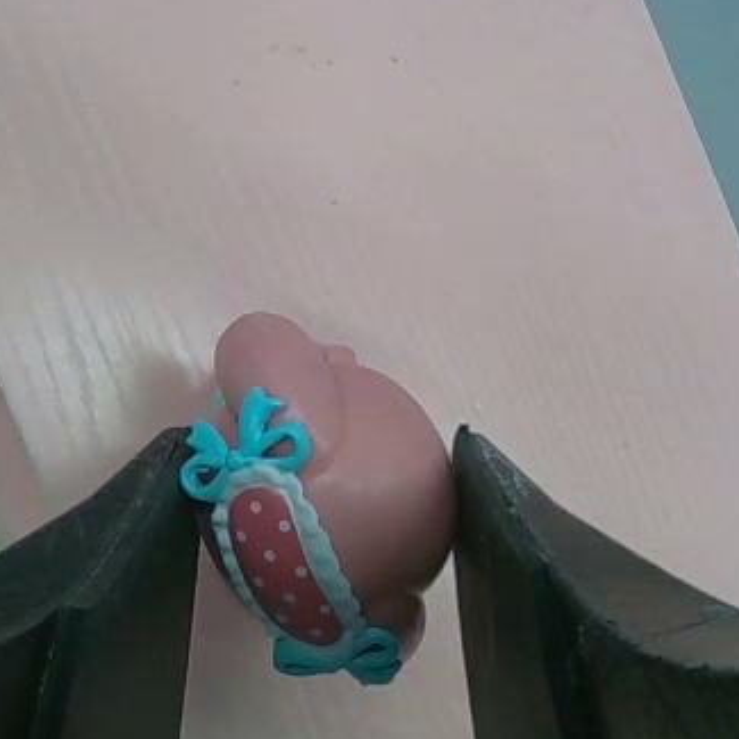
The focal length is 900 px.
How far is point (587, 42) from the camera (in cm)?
22.3
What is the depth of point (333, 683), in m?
0.176
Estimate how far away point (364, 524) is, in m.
0.123
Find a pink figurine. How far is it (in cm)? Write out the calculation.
Pixel: (319, 467)
Edges: (273, 648), (358, 363)
Size in pixels = √((358 - 273)² + (648 - 363)²) = 297 px
Physical size ≈ 4.4 cm
Distance = focal length · physical size / size in pixels = 900 · 4.4 / 297 = 13.3 cm
